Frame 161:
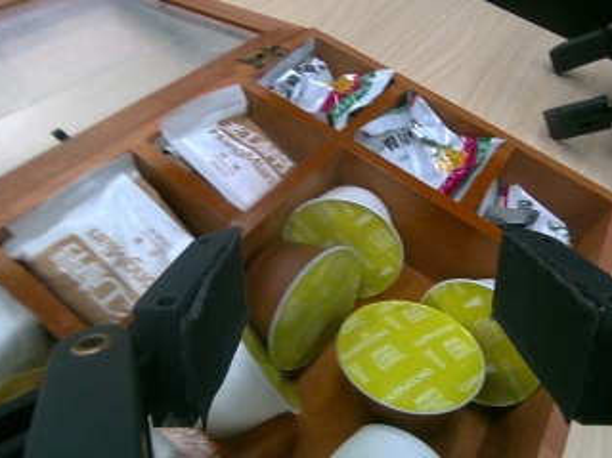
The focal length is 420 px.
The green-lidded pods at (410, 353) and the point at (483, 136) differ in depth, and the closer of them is the green-lidded pods at (410, 353).
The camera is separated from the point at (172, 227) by seven inches.
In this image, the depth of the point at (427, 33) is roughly fourteen inches.
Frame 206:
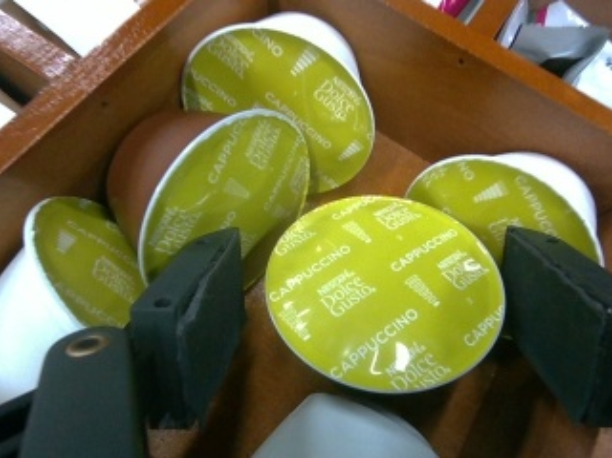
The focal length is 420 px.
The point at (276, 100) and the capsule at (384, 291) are two inches apart.
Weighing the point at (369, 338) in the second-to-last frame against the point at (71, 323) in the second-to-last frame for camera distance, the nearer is the point at (71, 323) in the second-to-last frame.
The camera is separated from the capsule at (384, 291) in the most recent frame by three inches.
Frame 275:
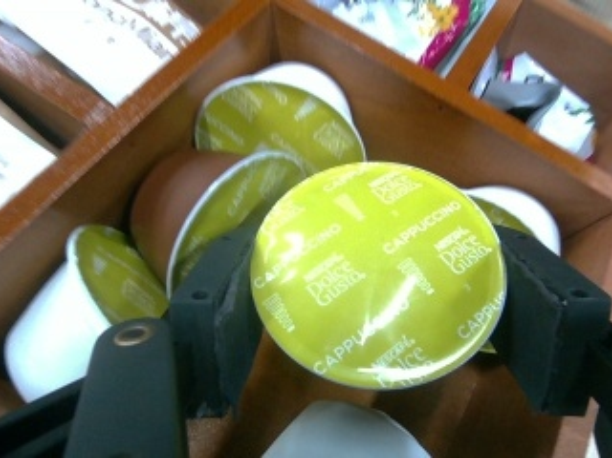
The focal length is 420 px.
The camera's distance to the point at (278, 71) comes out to five inches.
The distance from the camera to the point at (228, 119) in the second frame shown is three inches.
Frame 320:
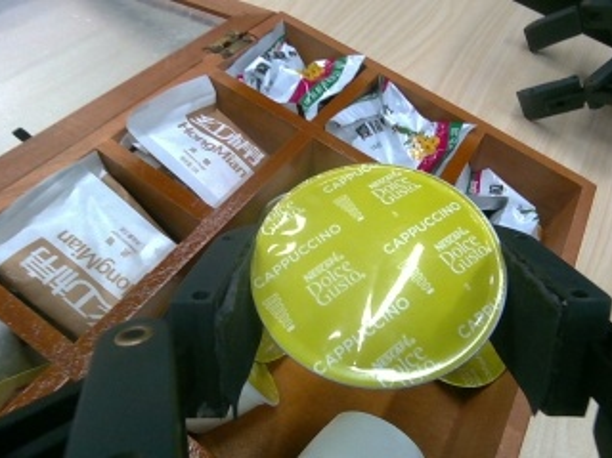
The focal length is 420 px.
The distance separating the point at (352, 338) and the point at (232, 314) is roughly one inch.
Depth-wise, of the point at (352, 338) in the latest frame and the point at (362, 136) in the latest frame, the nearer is the point at (352, 338) in the latest frame.
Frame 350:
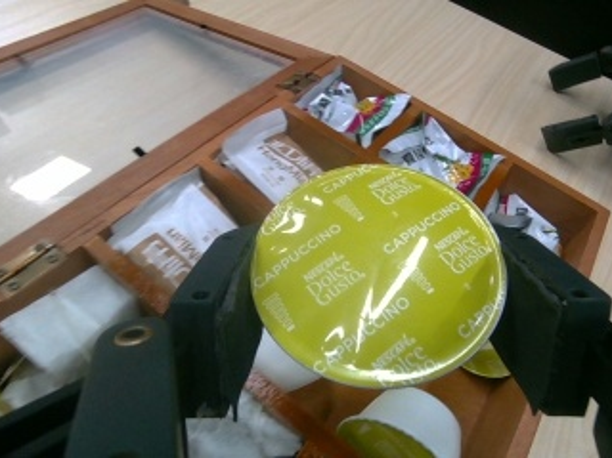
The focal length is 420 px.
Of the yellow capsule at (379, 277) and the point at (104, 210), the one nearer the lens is the yellow capsule at (379, 277).
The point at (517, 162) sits nine inches from the camera.
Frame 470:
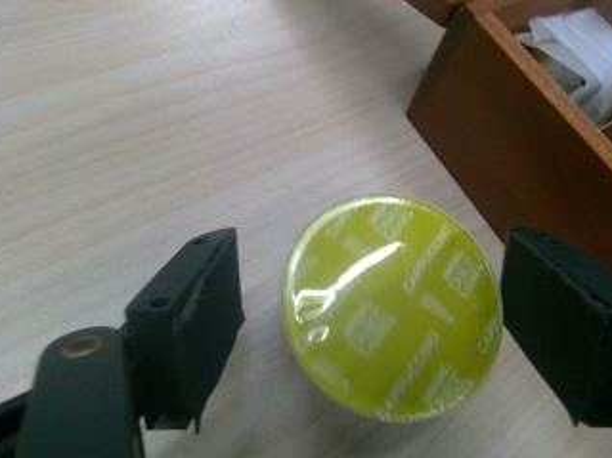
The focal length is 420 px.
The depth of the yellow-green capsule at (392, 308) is four inches.
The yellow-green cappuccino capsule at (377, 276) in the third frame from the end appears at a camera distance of three inches.
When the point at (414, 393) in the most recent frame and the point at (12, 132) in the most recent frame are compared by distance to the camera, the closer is the point at (414, 393) in the most recent frame.
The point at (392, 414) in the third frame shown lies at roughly five inches from the camera.
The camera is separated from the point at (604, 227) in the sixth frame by four inches.
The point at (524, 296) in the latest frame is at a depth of three inches.
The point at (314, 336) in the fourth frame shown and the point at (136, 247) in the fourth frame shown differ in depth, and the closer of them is the point at (314, 336) in the fourth frame shown.
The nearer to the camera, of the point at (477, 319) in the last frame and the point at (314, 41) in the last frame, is the point at (477, 319) in the last frame.
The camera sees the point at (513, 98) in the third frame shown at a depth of five inches.
